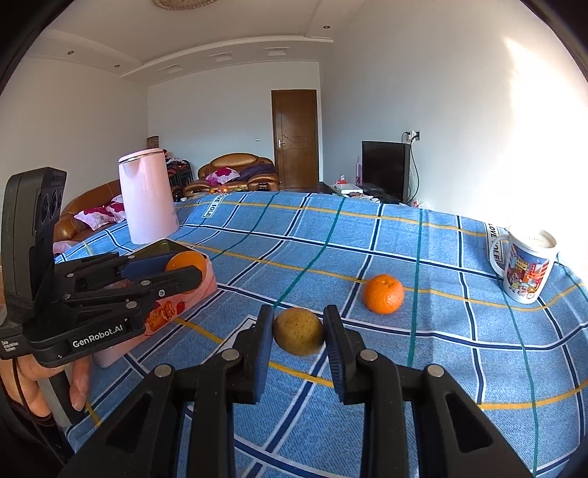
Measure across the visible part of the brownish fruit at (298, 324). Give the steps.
Actual span ~ 2.5 cm
Edges: (298, 307), (298, 356)
Apparent span = 356 - 307 = 49 px
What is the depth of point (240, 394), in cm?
6.3
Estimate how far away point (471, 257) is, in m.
0.295
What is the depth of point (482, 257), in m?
0.288
